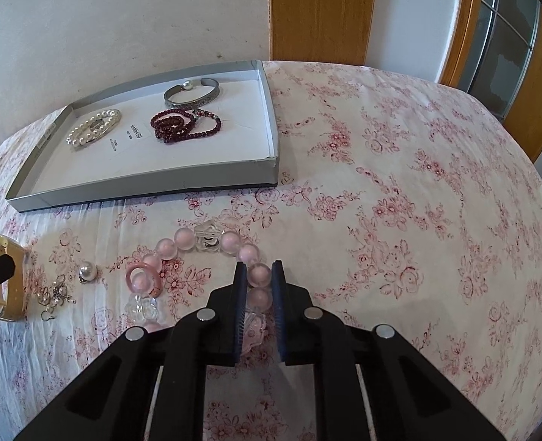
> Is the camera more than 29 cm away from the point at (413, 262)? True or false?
False.
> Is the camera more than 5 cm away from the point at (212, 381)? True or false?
True.
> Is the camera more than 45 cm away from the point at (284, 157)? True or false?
False.
